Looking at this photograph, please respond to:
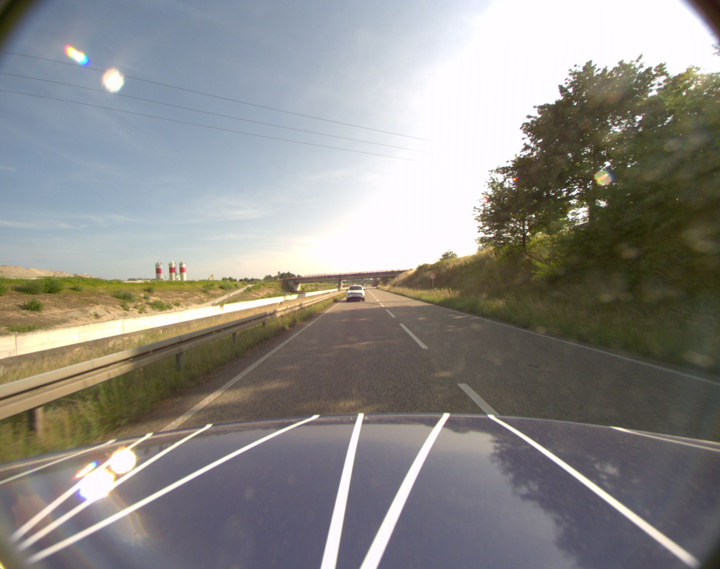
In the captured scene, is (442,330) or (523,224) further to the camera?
(523,224)

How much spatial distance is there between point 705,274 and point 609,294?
2.41 m

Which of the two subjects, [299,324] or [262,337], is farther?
[299,324]

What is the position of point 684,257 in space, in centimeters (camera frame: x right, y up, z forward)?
(967, 89, 757)

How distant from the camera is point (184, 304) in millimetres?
63769

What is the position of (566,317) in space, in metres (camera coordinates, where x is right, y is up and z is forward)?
(6.68, -0.98, 8.24)

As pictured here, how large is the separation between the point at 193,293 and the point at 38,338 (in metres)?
54.7

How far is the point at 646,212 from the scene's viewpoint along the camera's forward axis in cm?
883

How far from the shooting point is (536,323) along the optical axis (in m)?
8.26

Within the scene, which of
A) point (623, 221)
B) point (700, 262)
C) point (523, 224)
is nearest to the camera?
point (700, 262)

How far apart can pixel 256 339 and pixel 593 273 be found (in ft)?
47.8

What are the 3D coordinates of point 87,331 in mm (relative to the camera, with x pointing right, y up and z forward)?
(-30796, -4980, 28411)

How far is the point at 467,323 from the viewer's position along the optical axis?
10.2 meters

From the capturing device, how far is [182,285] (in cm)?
7702

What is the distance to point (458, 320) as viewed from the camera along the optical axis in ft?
36.0

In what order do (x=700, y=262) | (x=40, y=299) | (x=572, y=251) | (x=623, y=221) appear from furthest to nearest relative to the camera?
(x=40, y=299) → (x=572, y=251) → (x=623, y=221) → (x=700, y=262)

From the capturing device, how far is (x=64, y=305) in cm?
3799

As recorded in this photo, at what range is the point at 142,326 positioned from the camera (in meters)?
35.5

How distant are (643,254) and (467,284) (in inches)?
567

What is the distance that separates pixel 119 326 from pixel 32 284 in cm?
1958

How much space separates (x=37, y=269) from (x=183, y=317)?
3009 centimetres

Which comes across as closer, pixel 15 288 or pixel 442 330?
pixel 442 330

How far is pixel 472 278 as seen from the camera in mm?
23954
